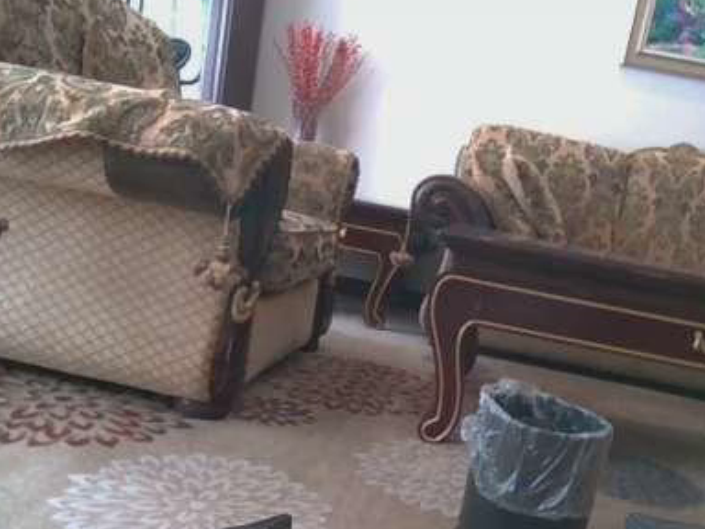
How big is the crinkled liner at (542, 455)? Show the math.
Real size ≈ 23.9 cm
Edges: (462, 429), (599, 474)
Size in pixels = √((599 − 462)² + (474 − 429)²) = 144 px
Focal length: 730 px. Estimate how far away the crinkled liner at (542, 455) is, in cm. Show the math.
Depth = focal length × real size / size in pixels = 730 × 23.9 / 144 = 121.2 cm
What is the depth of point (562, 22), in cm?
347.5
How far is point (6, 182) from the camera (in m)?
1.494
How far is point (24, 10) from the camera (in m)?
1.596
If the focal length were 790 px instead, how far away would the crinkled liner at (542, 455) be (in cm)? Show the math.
Depth = focal length × real size / size in pixels = 790 × 23.9 / 144 = 131.1 cm
